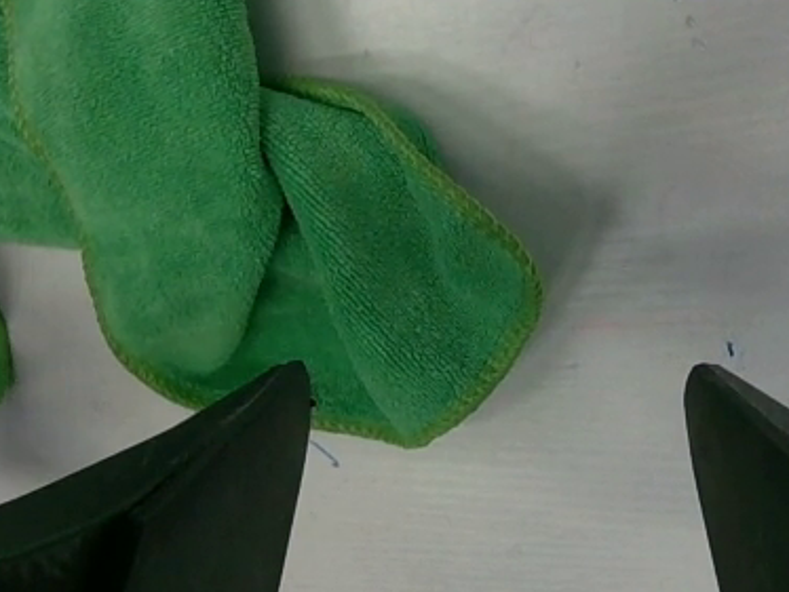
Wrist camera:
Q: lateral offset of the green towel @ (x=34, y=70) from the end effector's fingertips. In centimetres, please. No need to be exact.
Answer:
11 cm left.
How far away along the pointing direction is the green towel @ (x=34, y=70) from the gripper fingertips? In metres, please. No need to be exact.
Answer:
~0.09 m.
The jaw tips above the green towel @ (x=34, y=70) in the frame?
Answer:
No.
